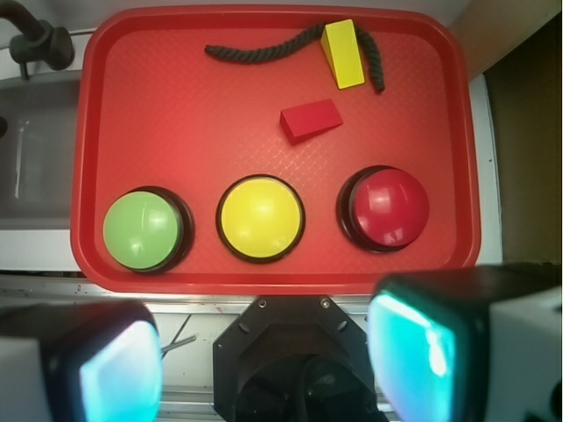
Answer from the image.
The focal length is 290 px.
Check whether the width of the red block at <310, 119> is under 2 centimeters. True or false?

False

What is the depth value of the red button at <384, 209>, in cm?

25.6

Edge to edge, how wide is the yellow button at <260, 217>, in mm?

79

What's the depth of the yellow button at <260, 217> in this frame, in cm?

25.6

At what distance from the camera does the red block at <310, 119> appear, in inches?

11.1

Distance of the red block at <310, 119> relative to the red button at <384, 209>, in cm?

11.2

